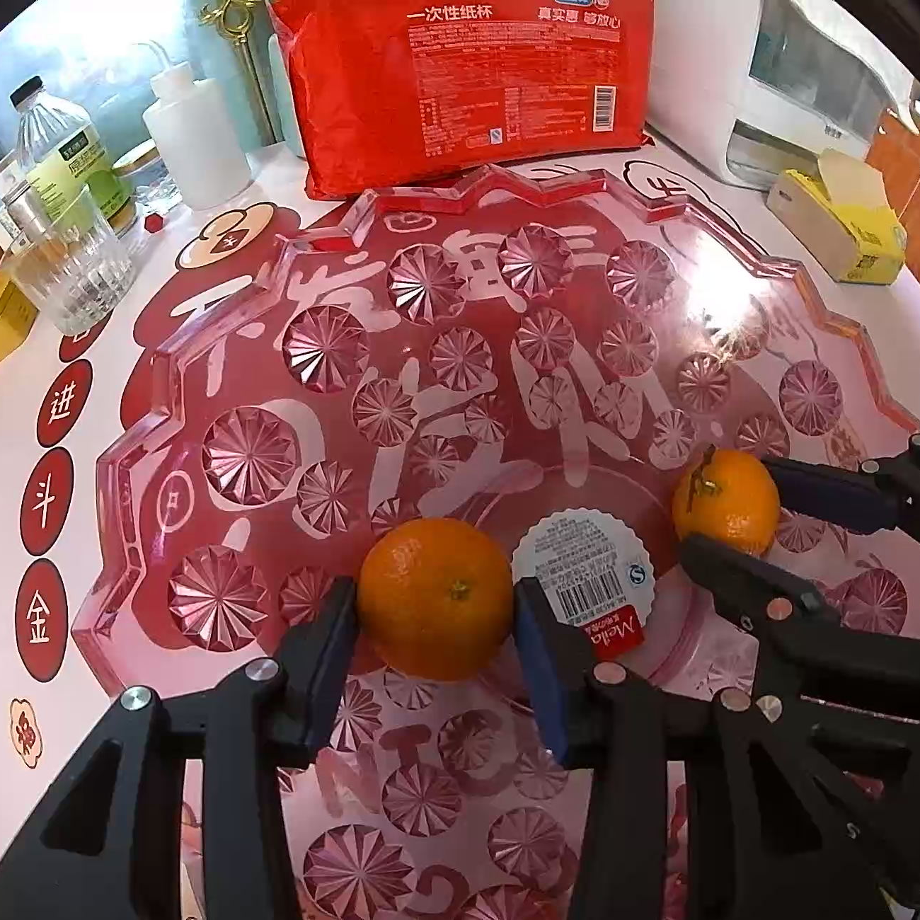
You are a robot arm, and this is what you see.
the stemless orange real width:
4.1 cm
closer to camera (the round barcode sticker vs the stemless orange):
The stemless orange
